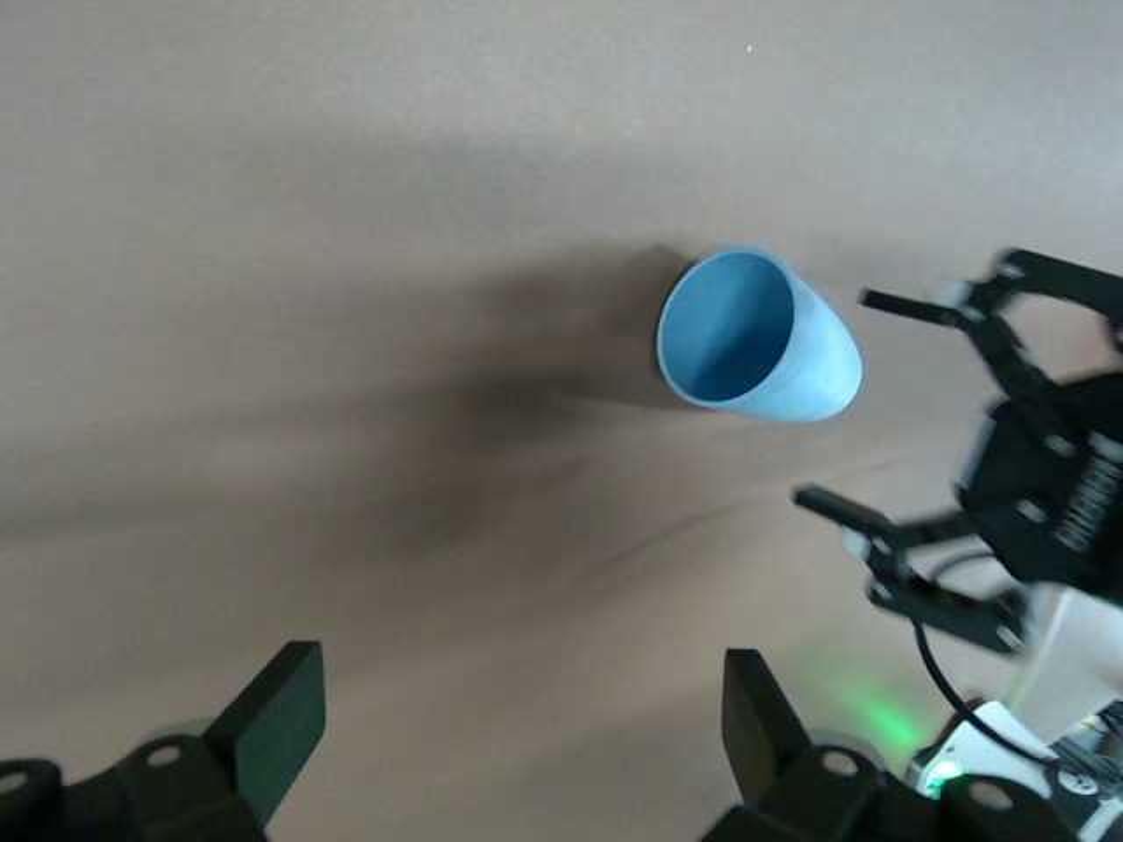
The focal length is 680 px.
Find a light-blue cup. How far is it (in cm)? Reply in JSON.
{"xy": [750, 342], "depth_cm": 38.1}
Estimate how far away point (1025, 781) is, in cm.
78.5
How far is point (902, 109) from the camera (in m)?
0.391
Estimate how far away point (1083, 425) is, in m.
0.228
